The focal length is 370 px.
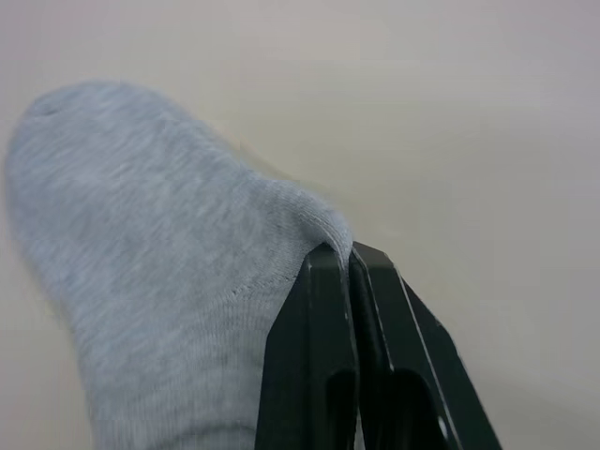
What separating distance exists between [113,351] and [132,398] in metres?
0.014

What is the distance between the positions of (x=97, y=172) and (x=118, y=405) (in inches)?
2.85

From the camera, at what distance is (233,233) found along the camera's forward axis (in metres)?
0.100

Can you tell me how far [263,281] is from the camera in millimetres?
92

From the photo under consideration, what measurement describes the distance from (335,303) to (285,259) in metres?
0.028

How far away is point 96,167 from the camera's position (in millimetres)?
121

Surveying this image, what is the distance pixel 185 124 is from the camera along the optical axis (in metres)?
0.123

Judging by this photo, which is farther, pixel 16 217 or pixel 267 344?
pixel 16 217

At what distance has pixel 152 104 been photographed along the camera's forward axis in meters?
0.129

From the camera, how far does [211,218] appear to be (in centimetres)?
10.4

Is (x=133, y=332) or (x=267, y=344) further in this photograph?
(x=133, y=332)

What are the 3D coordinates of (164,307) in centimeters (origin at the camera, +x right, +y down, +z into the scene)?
(-3.6, 2.2, 9.9)

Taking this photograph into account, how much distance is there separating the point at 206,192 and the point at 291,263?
0.036 m

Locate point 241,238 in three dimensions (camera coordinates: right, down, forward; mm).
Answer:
(-15, 4, 99)

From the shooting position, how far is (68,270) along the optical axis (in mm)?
111

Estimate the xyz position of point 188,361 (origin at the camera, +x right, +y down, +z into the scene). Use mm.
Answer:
(-27, 34, 91)

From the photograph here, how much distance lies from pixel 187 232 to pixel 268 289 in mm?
31

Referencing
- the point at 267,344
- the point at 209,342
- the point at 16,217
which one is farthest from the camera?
the point at 16,217

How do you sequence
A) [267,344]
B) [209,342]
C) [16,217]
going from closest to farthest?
1. [267,344]
2. [209,342]
3. [16,217]

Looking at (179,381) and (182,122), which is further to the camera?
(182,122)

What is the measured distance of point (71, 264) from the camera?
0.368ft

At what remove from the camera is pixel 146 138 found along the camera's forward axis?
0.122m
